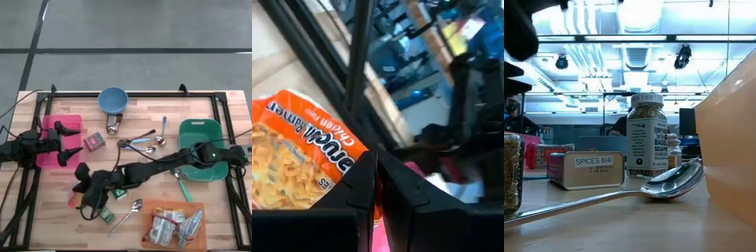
The picture puts the spot at (258,32) at a depth of 28 cm.
Between the spot at (484,81) and the spot at (414,47), the one more in the foreground is the spot at (484,81).
The camera's distance to the spot at (459,45) is greater than its distance to the spot at (324,146) by 131 cm.
From the viewpoint of this photo, the spot at (268,12) is 31 cm away.
